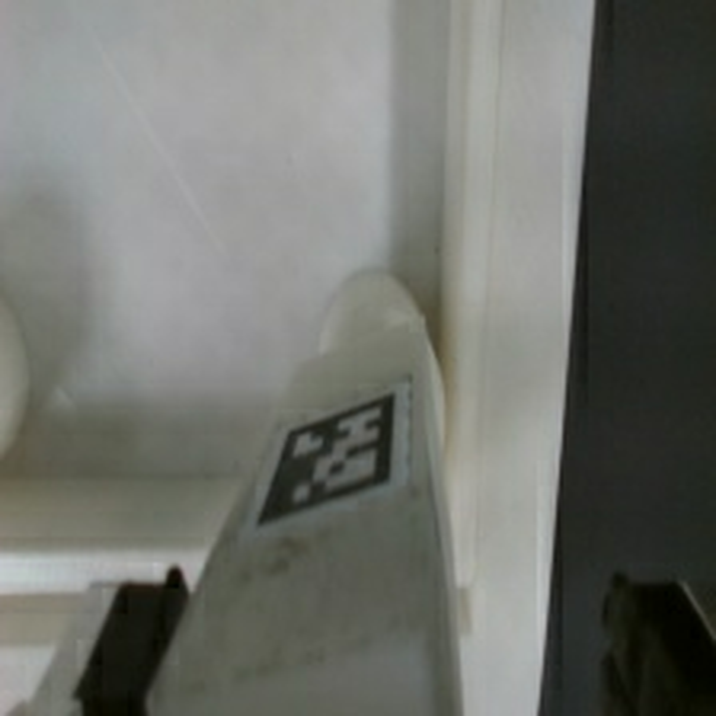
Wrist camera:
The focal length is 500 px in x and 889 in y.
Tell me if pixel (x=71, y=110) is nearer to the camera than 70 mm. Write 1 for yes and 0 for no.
0
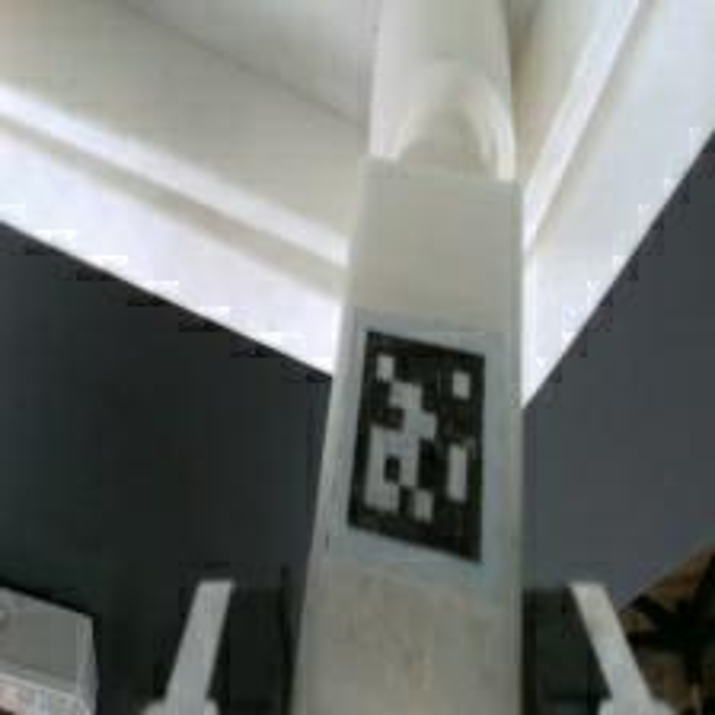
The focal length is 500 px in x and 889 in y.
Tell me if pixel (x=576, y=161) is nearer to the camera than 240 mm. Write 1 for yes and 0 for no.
1
